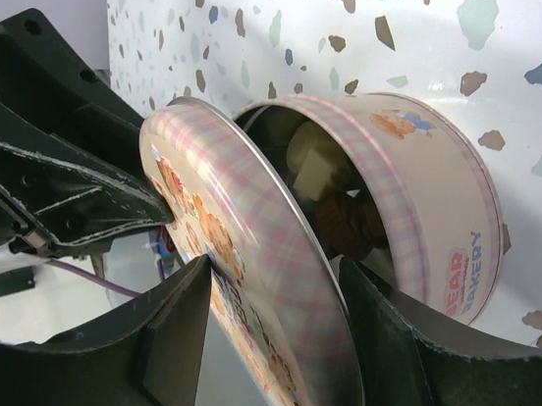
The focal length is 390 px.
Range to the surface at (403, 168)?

around 12.7 centimetres

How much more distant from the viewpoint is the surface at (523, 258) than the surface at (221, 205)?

around 4.8 centimetres

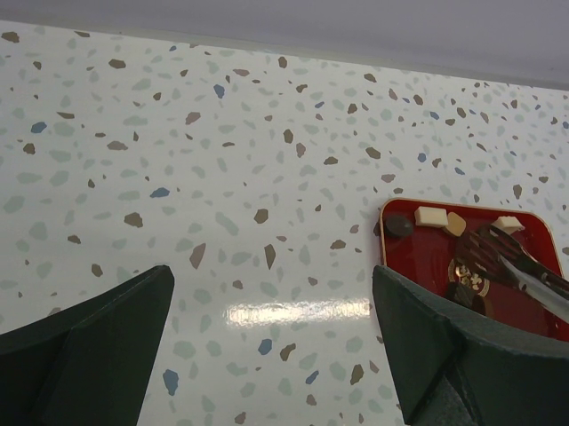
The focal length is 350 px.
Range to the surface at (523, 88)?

around 56.6 centimetres

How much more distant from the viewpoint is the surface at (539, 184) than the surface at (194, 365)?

around 18.1 centimetres

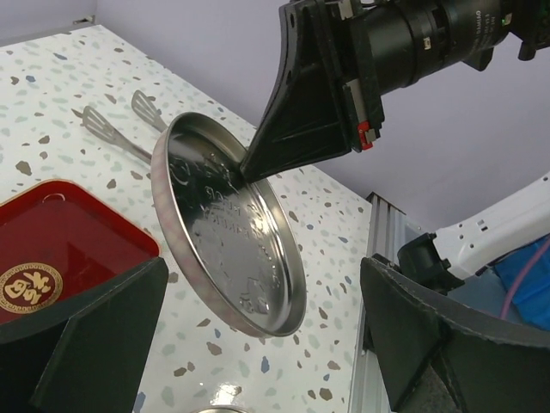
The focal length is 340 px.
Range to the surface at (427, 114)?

around 65.9 centimetres

